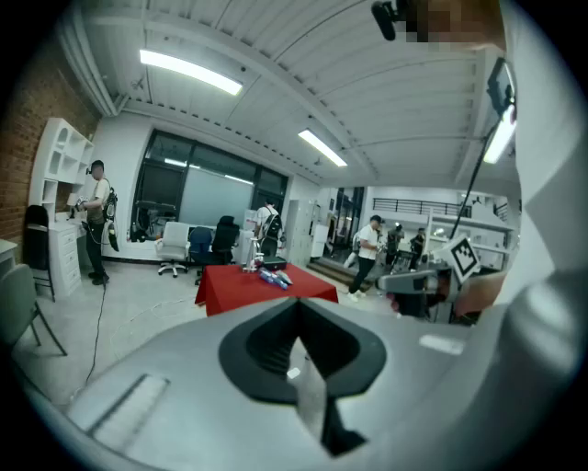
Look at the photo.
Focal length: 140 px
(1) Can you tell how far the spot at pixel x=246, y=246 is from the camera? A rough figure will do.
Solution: 111 in
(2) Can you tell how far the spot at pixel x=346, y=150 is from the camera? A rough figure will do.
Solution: 101 in
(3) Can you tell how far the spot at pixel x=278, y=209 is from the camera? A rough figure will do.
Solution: 160 in
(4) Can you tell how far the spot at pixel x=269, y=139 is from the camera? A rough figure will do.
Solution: 105 in
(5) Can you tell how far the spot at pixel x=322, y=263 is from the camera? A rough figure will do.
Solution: 160 in
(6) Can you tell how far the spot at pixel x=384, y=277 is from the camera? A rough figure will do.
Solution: 8 in
